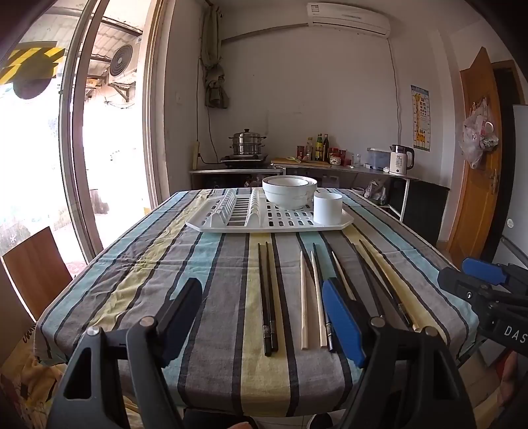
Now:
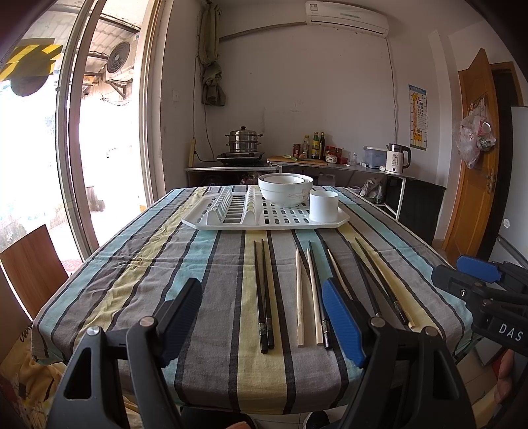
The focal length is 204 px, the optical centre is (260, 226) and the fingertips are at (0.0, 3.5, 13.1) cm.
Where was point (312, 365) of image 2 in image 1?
[315, 368]
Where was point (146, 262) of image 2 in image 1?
[150, 264]
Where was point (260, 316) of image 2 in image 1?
[264, 318]
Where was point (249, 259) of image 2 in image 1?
[253, 262]
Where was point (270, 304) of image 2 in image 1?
[274, 307]
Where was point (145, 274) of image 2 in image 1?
[149, 276]
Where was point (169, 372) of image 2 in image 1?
[172, 374]
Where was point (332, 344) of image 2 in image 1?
[336, 346]
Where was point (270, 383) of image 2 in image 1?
[273, 386]
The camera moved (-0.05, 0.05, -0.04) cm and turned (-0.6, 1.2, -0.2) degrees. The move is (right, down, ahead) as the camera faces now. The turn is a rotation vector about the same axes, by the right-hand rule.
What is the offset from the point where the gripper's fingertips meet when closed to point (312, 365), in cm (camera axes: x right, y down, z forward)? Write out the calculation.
Match in image 1: (315, 368)
Lens distortion: too large to triangulate
Depth ≈ 15.5 cm
Right of the camera ≈ 4.9 cm
Down from the camera ≈ 13.0 cm
Offset = (right, down, depth) - fingertips = (4.9, 13.0, 15.5) - (0.0, 3.5, 13.1) = (4.9, 9.5, 2.4) cm
If I closed now, would that point be between the fingertips? no
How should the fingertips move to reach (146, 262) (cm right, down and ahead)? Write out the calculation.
Match in image 1: (150, 264)
Lens distortion: too large to triangulate
Depth ≈ 30.9 cm
Right of the camera ≈ -19.9 cm
Down from the camera ≈ 6.1 cm
Offset = (right, down, depth) - fingertips = (-19.9, 6.1, 30.9) - (0.0, 3.5, 13.1) = (-19.9, 2.6, 17.8) cm
If I closed now, would that point be between the fingertips? no
